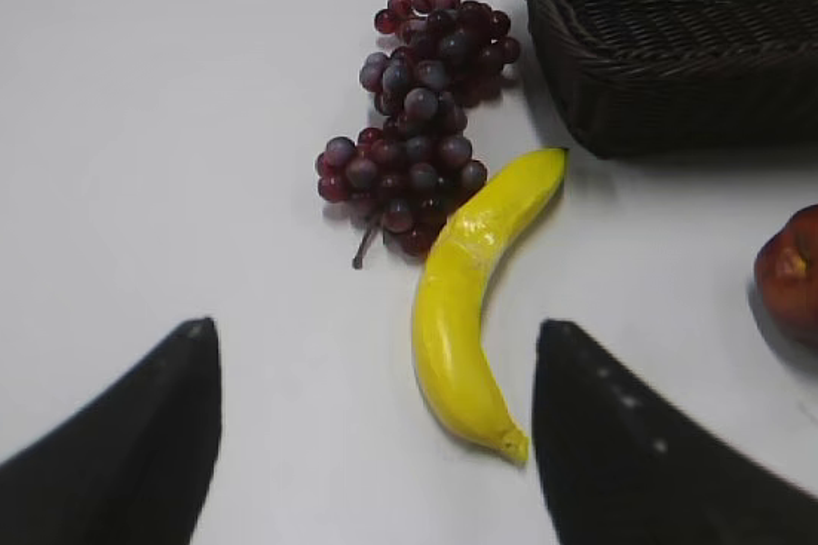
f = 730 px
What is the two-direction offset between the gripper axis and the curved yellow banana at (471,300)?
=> right by 4.9 cm and down by 10.7 cm
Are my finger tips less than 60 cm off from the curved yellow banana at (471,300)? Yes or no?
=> yes
